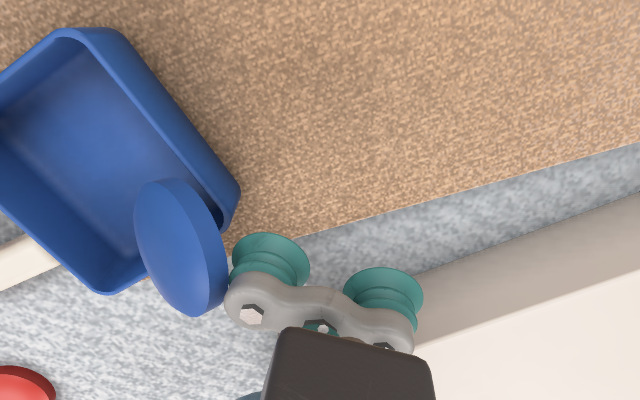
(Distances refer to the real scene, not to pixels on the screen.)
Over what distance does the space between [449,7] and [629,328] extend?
0.668ft

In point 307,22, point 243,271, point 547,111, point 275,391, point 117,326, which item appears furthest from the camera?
point 117,326

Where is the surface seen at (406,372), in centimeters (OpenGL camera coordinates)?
(1.7, -3.3, -7.0)

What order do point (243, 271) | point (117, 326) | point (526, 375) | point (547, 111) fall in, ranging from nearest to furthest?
1. point (243, 271)
2. point (547, 111)
3. point (526, 375)
4. point (117, 326)

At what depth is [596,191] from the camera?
0.238 meters

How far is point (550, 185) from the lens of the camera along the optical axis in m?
0.235

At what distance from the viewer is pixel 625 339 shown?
21.3 centimetres

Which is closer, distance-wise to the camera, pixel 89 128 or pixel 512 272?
pixel 89 128

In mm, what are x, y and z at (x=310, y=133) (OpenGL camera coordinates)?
(-5, 34, -187)

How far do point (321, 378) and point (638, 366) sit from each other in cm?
25.9

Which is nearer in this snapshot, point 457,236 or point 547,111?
point 547,111

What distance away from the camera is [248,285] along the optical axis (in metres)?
0.125

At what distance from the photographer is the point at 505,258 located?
23.8cm

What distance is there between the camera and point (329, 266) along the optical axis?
257 mm

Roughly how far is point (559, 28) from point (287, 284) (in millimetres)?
168

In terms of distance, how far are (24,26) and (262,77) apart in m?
0.105

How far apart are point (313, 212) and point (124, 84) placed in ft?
0.360

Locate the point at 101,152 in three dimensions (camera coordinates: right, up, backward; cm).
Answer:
(-11.0, 2.4, -18.4)

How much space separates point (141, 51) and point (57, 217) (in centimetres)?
9.2

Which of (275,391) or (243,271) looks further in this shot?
(243,271)

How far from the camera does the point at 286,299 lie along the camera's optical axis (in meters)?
0.127

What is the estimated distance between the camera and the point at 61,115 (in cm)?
17.6

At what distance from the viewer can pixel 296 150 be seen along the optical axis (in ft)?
0.625
